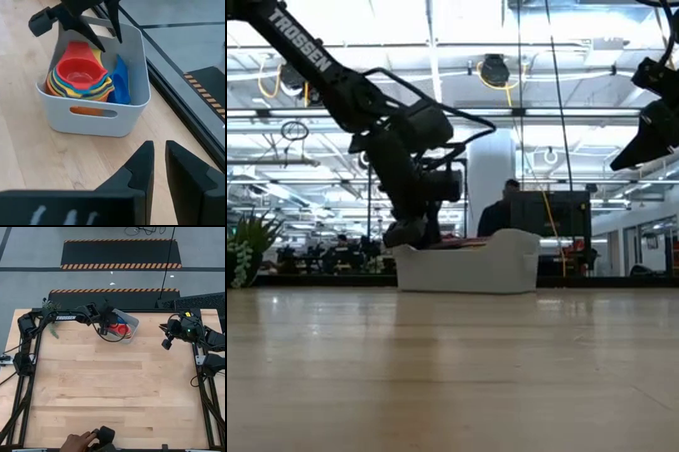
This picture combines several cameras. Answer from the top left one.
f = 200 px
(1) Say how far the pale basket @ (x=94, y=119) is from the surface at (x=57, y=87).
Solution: 6.0 centimetres
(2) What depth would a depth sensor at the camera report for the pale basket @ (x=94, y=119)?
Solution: 27.2 centimetres
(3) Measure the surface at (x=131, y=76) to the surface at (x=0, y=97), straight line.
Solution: 21.0 centimetres
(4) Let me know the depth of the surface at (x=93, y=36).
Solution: 33.6 centimetres
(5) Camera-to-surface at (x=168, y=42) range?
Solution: 210.7 centimetres
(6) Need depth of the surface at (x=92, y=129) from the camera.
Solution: 28.9 centimetres
